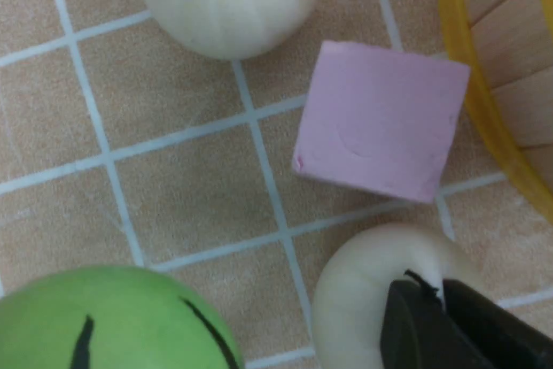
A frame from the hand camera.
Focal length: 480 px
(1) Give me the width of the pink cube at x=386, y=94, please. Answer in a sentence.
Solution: Measured across, the pink cube at x=386, y=94 comes to 3.5 cm.
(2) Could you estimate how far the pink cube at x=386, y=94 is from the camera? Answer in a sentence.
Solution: The pink cube at x=386, y=94 has a depth from the camera of 11.4 cm.
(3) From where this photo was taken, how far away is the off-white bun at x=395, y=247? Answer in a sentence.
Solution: The distance from the camera to the off-white bun at x=395, y=247 is 12.3 cm.
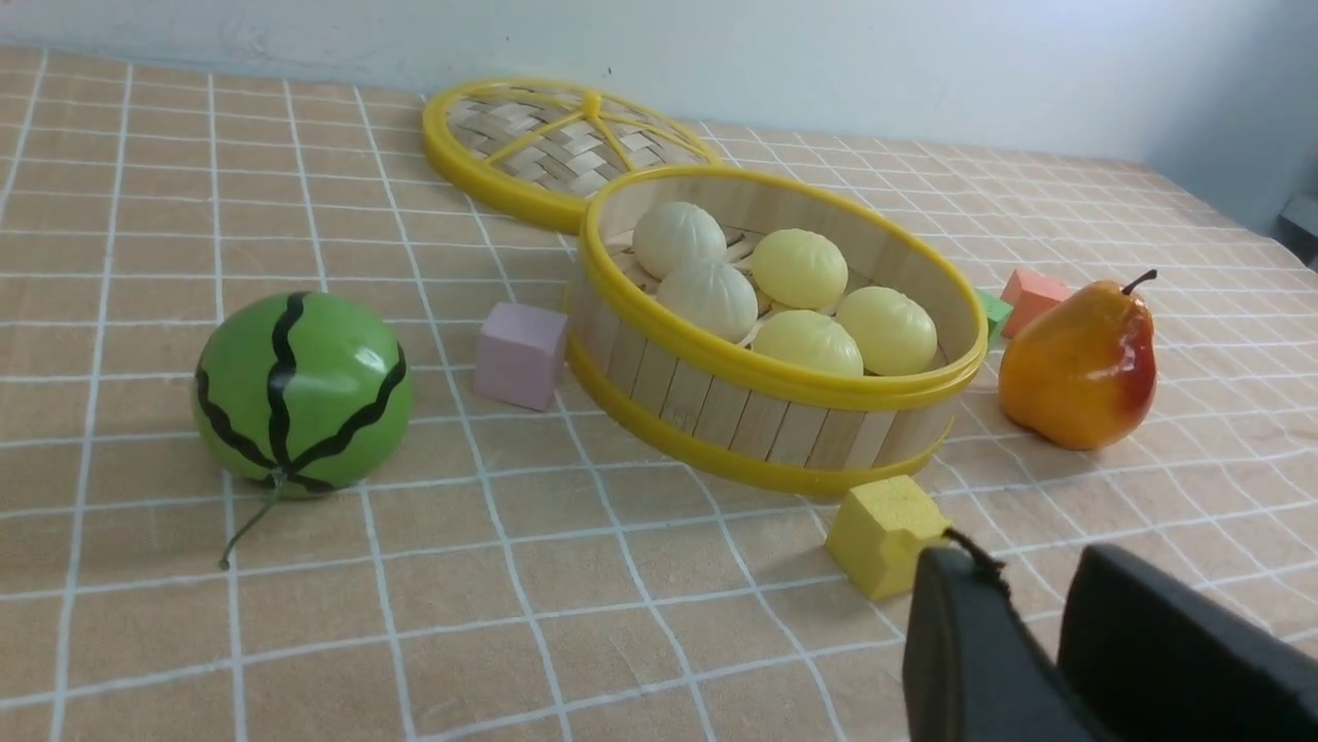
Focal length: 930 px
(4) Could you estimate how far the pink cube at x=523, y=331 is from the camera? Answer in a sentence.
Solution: The pink cube at x=523, y=331 has a depth from the camera of 42.5 cm.
